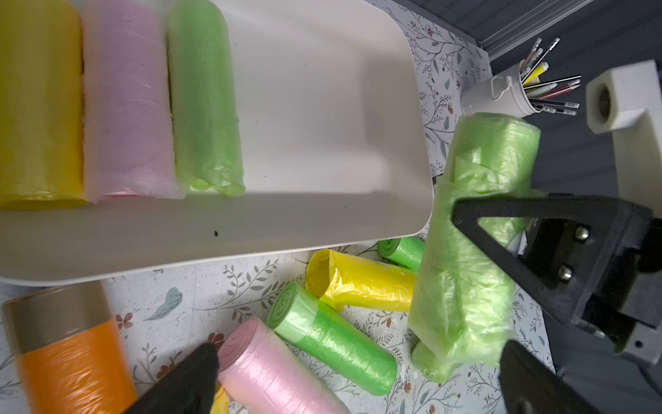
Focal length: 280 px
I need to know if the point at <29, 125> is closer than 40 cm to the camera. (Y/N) Y
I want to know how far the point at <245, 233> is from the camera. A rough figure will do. 28 cm
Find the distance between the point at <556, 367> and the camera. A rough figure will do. 60 cm
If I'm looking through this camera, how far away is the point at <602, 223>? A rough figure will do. 12 cm
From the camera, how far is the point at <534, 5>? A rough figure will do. 57 cm
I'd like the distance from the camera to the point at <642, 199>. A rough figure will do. 14 cm
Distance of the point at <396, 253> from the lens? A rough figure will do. 34 cm
